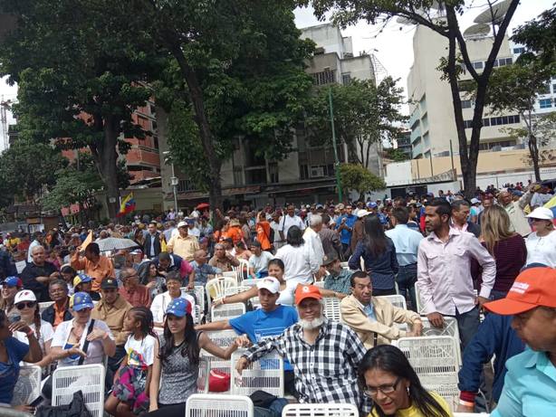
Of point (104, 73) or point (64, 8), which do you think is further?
point (104, 73)

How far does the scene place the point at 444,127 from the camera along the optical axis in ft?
173

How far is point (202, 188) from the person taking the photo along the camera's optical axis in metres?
31.3

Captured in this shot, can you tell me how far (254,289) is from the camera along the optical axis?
560 centimetres

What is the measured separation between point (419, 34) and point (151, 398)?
5572 cm

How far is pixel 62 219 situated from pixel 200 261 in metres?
33.1

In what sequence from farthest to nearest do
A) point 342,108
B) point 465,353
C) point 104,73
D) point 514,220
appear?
point 342,108 > point 104,73 > point 514,220 > point 465,353

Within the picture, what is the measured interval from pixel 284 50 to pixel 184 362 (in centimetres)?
3091

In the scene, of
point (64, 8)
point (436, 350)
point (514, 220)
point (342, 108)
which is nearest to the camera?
point (436, 350)

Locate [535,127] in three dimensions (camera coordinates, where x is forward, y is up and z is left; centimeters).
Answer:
(3844, 648, -2072)

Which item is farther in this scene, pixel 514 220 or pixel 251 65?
pixel 251 65

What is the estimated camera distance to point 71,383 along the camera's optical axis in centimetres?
404

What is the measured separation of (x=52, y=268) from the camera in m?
7.57

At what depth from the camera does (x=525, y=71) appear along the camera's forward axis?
2483 centimetres

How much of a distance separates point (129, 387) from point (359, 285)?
86.9 inches

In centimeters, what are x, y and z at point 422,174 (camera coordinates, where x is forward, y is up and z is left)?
(4753, 342, -1437)

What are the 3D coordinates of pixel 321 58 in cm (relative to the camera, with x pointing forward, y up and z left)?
(3769, 1186, -339)

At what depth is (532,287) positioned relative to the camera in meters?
1.68

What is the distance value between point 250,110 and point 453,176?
1534cm

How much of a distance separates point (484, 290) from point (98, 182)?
30.5m

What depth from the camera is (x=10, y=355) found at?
4.02 m

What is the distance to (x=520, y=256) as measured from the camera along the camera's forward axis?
4.50 meters

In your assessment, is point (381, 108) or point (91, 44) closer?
point (91, 44)
